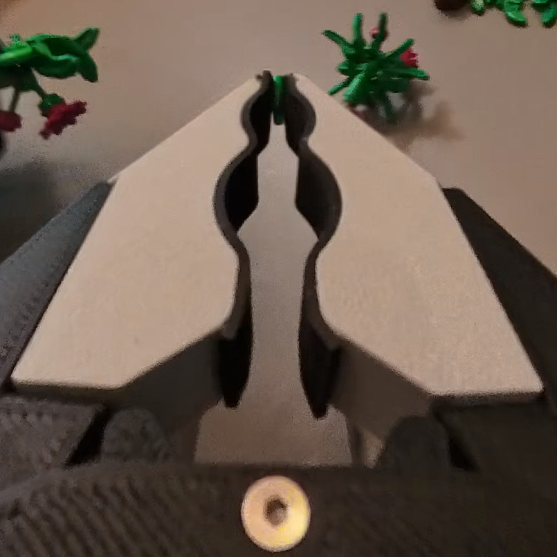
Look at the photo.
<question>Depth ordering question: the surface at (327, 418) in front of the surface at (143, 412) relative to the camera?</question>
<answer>Nope</answer>
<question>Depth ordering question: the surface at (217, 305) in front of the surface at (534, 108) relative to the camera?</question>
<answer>Yep</answer>
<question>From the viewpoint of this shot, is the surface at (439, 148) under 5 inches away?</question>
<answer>Nope</answer>
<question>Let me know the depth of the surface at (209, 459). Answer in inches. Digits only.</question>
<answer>7.7</answer>
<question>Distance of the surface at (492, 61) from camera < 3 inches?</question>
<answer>Nope</answer>
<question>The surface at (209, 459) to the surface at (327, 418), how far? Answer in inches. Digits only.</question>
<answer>1.6</answer>
